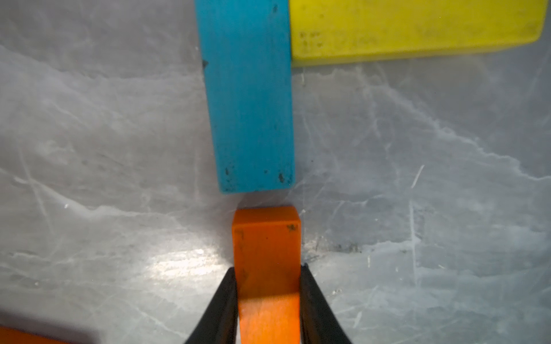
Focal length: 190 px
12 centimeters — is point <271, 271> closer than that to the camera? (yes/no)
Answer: Yes.
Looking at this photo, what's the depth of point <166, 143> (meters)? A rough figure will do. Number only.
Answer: 0.08
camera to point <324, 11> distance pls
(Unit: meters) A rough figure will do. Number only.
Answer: 0.06
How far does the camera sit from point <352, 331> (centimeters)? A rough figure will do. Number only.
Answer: 12
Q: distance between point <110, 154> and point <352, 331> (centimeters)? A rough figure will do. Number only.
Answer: 16
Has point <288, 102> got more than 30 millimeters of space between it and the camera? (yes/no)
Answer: Yes.
